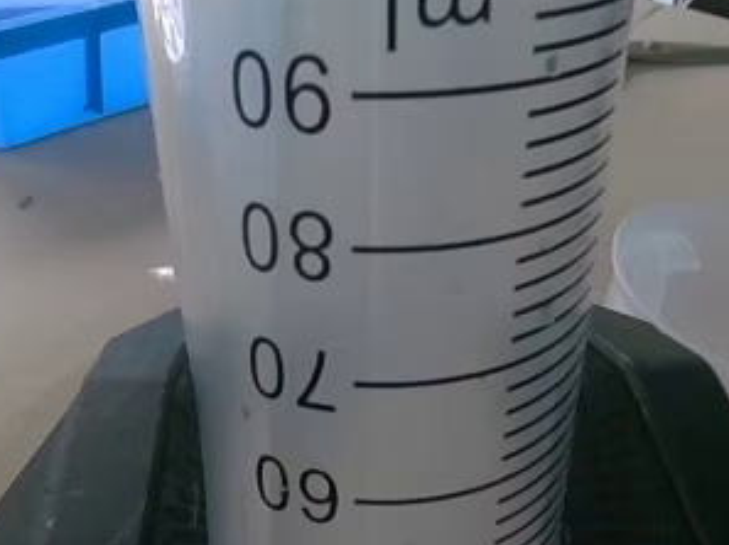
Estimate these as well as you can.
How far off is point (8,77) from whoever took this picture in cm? 36.9
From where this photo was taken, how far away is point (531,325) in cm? 7.0
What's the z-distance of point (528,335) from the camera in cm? 7.0
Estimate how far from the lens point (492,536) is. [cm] 7.7
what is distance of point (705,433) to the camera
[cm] 7.2
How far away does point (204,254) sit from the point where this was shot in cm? 7.0
